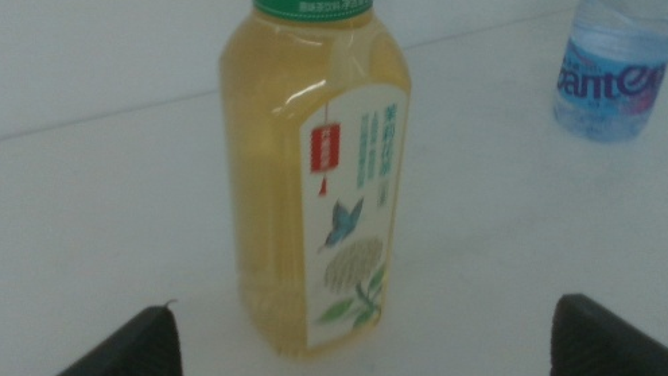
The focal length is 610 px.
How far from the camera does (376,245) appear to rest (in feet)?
0.814

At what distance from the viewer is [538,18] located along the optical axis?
23.51 inches

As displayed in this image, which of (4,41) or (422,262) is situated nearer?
(422,262)

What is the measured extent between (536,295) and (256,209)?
15.7cm

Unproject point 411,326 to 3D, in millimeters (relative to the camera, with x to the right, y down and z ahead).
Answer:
(36, 65, 285)

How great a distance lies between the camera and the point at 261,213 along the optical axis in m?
0.223

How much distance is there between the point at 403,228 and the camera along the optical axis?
1.124 feet

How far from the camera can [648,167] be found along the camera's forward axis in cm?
39.0

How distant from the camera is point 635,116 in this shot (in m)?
0.403

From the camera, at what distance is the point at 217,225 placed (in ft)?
1.127

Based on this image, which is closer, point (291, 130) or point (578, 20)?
point (291, 130)

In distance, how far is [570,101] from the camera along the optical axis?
0.412 m

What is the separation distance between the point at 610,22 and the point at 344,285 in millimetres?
245

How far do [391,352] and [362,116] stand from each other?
12.3cm

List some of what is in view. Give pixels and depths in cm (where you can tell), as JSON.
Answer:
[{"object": "yellow tea bottle", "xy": [317, 178], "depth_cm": 20.7}, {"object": "small blue-capped water bottle", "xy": [616, 41]}]

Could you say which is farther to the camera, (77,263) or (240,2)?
(240,2)

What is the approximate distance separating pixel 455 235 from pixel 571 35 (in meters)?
0.164

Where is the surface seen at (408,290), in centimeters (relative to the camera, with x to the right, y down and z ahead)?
(3.7, 5.1, 30.4)
